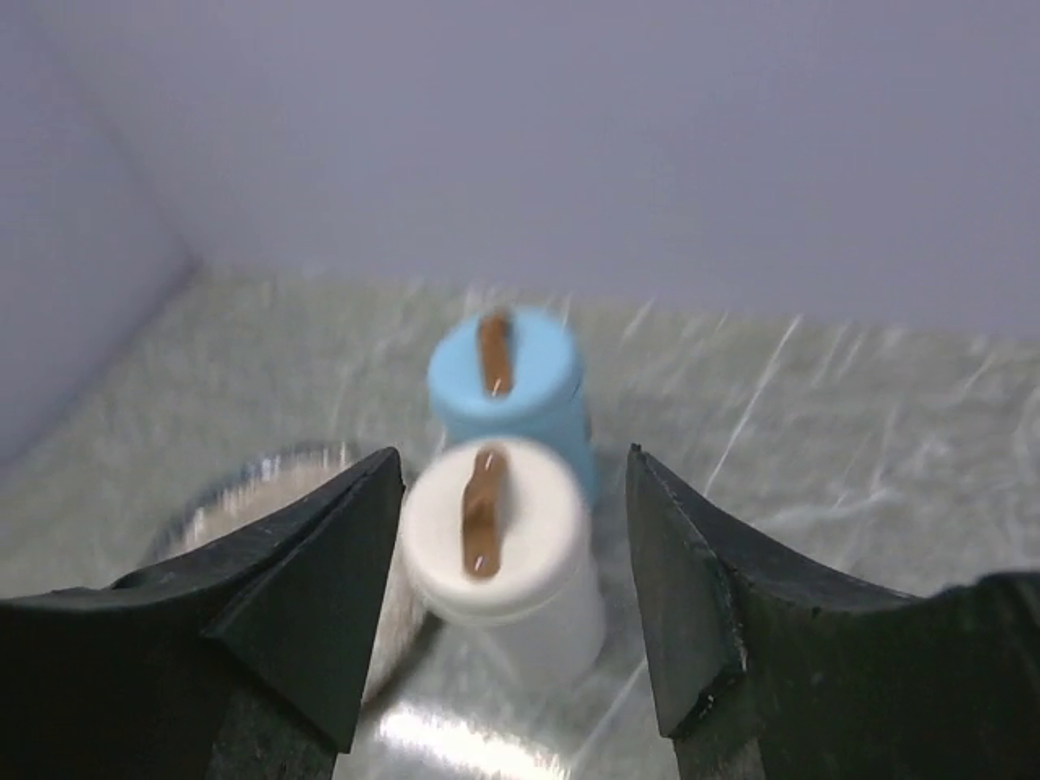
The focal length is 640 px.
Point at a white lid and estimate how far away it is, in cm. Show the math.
Position in the image: (543, 512)
Opposite edges: (405, 558), (582, 499)
Size in the image = sqrt((582 - 405)^2 + (558 - 499)^2) = 187 px
True size: about 10.4 cm
Distance = focal length * true size / size in the image = 640 * 10.4 / 187 = 35.6 cm
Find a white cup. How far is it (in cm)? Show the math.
Position in the image: (537, 616)
Opposite edges: (412, 579), (590, 550)
Size in the image = sqrt((590 - 412)^2 + (579 - 550)^2) = 180 px
True size: about 9.9 cm
Distance = focal length * true size / size in the image = 640 * 9.9 / 180 = 35.2 cm
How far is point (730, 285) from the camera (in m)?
0.648
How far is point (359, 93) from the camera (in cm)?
62.1
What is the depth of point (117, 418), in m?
0.709
